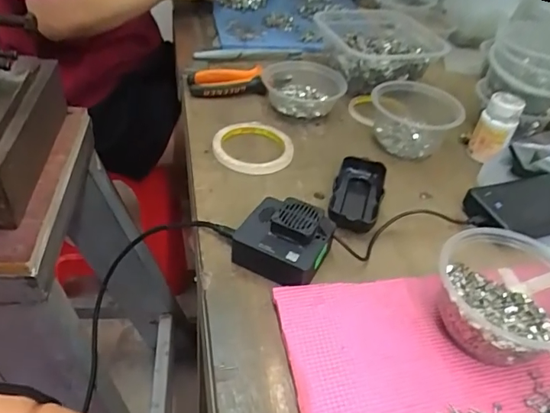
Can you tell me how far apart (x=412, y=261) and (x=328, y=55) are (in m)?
0.39

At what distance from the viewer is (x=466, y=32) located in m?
0.88

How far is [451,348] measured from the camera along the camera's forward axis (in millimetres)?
392

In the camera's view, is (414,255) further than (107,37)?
No

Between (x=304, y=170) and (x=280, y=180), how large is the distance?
0.109 feet

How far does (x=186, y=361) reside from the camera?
3.609 feet

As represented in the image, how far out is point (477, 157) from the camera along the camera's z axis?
0.61m

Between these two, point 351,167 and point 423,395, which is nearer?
point 423,395

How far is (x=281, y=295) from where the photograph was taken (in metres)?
0.41

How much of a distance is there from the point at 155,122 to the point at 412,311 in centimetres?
72.0

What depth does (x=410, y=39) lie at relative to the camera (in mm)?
793

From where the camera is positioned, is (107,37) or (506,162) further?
(107,37)

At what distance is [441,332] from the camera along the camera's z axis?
1.320 ft

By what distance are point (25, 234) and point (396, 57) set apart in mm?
518

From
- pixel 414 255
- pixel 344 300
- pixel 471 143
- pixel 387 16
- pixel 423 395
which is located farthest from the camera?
pixel 387 16

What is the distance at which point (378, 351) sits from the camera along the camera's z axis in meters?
0.38

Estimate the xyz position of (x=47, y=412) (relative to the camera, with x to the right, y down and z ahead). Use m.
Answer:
(-0.138, 0.125, 0.288)

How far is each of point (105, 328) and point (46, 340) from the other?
664mm

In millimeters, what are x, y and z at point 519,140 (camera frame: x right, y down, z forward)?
(323, -87, 630)

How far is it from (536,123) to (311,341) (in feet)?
1.48

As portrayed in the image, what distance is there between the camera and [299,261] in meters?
0.41

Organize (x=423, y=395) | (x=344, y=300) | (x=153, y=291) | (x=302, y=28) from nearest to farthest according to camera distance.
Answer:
(x=423, y=395), (x=344, y=300), (x=302, y=28), (x=153, y=291)

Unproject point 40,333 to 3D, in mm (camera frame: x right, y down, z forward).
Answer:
(-261, 141, 529)
